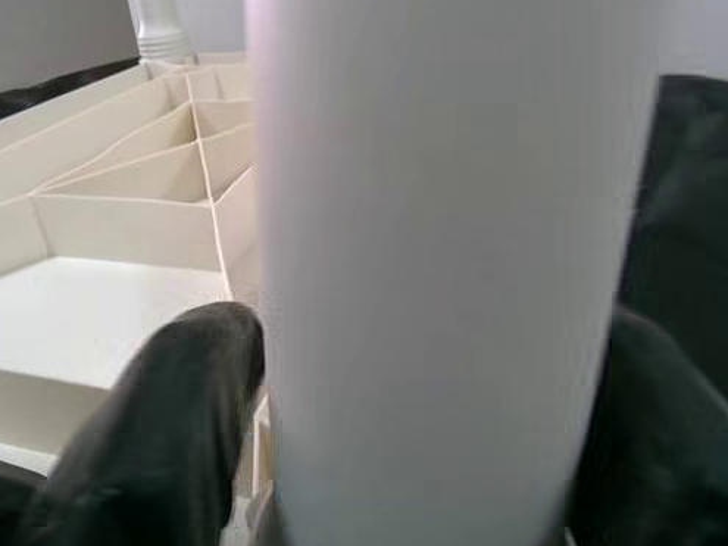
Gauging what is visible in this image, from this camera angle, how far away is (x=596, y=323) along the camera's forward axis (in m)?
0.06

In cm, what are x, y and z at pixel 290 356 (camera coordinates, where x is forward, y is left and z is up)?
(6.2, 0.8, -0.9)

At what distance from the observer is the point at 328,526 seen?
67mm

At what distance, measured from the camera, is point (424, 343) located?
5.7cm

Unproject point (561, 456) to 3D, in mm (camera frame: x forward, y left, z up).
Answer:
(64, -21, -19)

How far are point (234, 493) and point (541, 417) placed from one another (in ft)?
0.12

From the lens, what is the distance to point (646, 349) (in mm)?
67

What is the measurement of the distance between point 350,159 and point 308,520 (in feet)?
0.14

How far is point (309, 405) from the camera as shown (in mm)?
63

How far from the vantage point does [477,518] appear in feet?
0.21

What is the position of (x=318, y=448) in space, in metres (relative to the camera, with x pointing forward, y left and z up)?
(0.064, 0.005, -0.019)

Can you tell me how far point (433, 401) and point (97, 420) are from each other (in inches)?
1.41

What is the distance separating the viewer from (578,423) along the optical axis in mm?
63

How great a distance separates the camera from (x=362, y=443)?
0.201 ft

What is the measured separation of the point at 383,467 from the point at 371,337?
1.4cm

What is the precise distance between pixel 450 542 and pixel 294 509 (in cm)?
1.8

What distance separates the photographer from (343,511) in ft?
0.21
